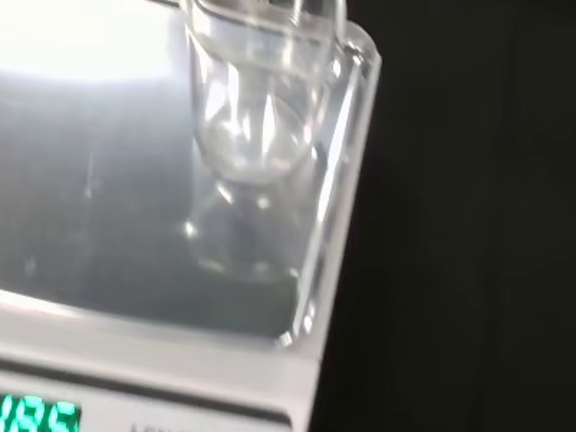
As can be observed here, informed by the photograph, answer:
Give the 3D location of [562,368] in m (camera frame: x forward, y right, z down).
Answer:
(0.401, 0.128, 0.071)

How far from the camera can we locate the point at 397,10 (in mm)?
492

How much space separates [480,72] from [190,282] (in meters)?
0.229

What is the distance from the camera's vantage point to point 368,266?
1.365 feet

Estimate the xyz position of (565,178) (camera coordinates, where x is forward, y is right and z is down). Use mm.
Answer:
(451, 144, -20)

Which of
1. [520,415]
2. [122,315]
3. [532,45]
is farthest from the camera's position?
[532,45]

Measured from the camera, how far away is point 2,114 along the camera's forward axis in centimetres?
35.7

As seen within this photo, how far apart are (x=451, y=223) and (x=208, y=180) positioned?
0.139 metres

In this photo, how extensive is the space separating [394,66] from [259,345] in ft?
0.686

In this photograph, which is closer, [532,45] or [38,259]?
[38,259]

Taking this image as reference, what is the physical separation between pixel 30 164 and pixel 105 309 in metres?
0.068

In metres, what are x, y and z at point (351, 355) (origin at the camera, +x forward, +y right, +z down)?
(0.394, 0.029, 0.063)

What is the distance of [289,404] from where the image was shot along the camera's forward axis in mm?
323

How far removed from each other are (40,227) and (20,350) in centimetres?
4.6

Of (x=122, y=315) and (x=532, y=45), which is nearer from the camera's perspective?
(x=122, y=315)

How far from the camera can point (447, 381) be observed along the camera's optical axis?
1.287 feet

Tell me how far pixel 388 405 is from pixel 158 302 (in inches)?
4.77

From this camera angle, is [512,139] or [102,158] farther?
[512,139]

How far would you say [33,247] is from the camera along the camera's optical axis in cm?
33.2

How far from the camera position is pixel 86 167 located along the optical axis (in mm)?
349

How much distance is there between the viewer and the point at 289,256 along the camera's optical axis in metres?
0.338

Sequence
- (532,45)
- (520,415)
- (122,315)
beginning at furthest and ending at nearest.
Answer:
(532,45) → (520,415) → (122,315)

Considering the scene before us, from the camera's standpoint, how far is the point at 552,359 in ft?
1.321
